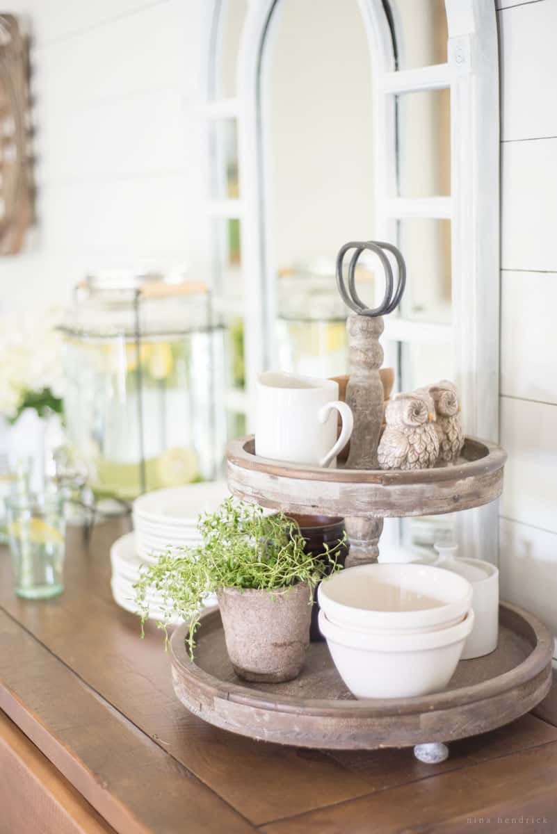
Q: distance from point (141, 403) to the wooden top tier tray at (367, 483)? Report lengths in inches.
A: roughly 34.8 in
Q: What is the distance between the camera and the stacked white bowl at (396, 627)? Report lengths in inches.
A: roughly 60.4 in
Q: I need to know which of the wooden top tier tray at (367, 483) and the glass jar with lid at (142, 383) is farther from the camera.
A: the glass jar with lid
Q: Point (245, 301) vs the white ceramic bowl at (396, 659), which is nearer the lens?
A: the white ceramic bowl at (396, 659)
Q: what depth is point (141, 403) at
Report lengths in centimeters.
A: roughly 240.9 cm
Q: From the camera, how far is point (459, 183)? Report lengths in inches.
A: roughly 71.5 in
